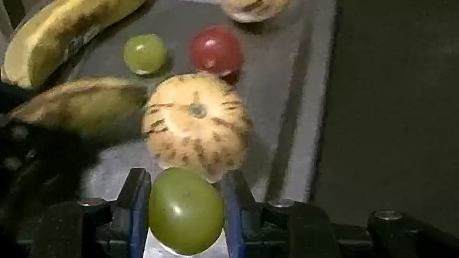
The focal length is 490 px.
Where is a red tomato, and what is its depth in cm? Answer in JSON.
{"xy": [214, 52], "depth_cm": 28.3}
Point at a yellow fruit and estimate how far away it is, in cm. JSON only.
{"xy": [57, 31], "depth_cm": 29.9}
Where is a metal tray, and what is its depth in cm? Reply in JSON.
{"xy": [284, 76], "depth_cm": 29.6}
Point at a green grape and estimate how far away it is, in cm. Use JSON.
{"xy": [185, 206], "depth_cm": 13.3}
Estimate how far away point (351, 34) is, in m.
0.321
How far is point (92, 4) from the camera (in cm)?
31.4
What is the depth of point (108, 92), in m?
0.246
